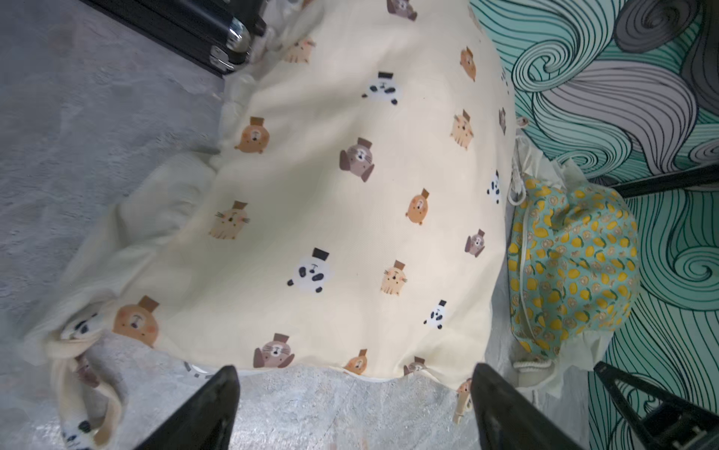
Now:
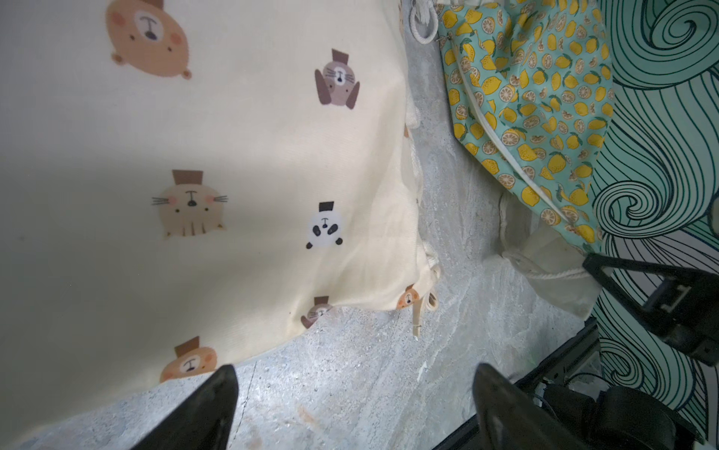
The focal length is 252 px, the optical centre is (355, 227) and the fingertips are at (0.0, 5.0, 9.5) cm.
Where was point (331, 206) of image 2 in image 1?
[444, 304]
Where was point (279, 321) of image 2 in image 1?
[393, 362]
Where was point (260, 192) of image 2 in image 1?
[420, 283]
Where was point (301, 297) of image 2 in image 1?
[407, 353]
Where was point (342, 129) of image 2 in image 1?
[467, 266]
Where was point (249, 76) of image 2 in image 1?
[442, 231]
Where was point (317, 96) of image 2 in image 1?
[464, 247]
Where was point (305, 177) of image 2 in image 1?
[441, 283]
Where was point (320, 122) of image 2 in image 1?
[459, 259]
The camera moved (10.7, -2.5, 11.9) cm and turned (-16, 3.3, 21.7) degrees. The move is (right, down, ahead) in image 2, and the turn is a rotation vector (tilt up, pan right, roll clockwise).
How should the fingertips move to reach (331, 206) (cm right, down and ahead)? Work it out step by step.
Same point in image 1: (444, 304)
Lens distortion: small
Corrected for the turn = (444, 304) rotated by (16, -3.3, -21.7) degrees = (434, 199)
Shift in x = 434 - 331 = 103 px
Pixels from centre = 434 - 355 = 79 px
Depth = (focal length × move right - pixels from centre × move ahead) / shift = (252 × 10.7 - 79 × 11.9) / 103 = (2696.4 - 940.1) / 103 = 1756.3 / 103 = 17.1 cm
Right of the camera = (x - centre x) × depth / focal length = (331 - 355) × 17.1 / 252 = -1.6 cm
Down from the camera = (y - centre y) × depth / focal length = (206 - 227) × 17.1 / 252 = -1.4 cm
From the fingertips = (right, down, depth) - fingertips = (-1.6, -1.4, 17.1) - (0.0, 5.0, 9.5) = (-1.6, -6.4, 7.6) cm
Between the fingers? no
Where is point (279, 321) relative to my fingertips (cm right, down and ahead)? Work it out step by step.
Same point in image 1: (393, 362)
Lens distortion: small
Corrected for the turn = (393, 362) rotated by (16, -3.3, -21.7) degrees = (406, 264)
Shift in x = 406 - 279 = 127 px
Pixels from centre = 406 - 355 = 51 px
Depth = (focal length × move right - pixels from centre × move ahead) / shift = (252 × 10.7 - 51 × 11.9) / 127 = (2696.4 - 606.9) / 127 = 2089.5 / 127 = 16.5 cm
Right of the camera ≈ -5.0 cm
Down from the camera ≈ 5.8 cm
From the fingertips = (right, down, depth) - fingertips = (-5.0, 5.8, 16.5) - (0.0, 5.0, 9.5) = (-5.0, 0.8, 7.0) cm
Between the fingers? no
